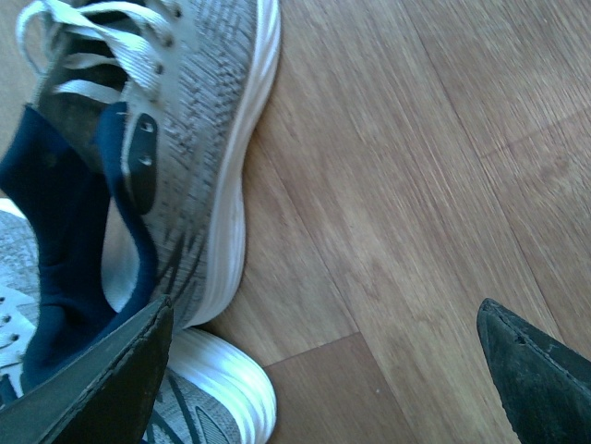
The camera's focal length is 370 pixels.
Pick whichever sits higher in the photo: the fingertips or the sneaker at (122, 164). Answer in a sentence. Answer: The sneaker at (122, 164) is higher in the photo.
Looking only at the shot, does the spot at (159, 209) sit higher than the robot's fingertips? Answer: Yes.
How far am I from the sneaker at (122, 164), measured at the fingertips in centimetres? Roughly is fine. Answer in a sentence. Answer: The sneaker at (122, 164) is located 9 centimeters from the end effector's fingertips.
